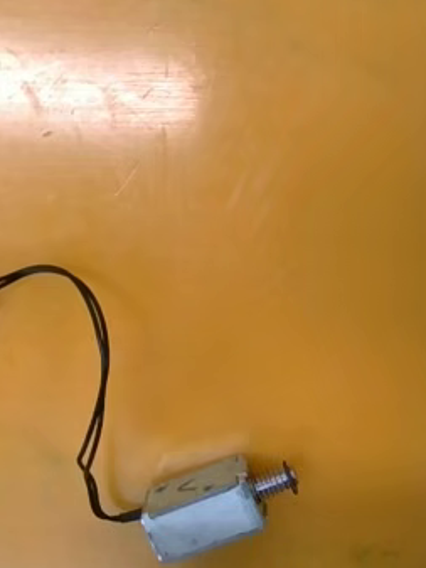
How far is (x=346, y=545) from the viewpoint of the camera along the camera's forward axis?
0.130 meters

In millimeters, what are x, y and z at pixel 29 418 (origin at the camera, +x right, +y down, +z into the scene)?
(-35, 26, 128)

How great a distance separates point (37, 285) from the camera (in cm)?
12.1

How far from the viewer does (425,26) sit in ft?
0.350

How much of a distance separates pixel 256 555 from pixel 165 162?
3.13 inches

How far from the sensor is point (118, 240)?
118 mm

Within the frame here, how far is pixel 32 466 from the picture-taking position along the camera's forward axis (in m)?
0.130

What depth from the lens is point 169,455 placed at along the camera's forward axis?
0.128 meters

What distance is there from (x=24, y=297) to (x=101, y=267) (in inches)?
0.61

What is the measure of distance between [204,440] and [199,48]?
71 millimetres

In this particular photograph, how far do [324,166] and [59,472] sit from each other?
77 mm

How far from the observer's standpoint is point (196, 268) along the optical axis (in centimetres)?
11.9

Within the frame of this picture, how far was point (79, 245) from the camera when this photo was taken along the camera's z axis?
0.119 m

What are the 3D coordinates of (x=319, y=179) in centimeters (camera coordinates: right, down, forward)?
(1.8, -1.8, 11.4)
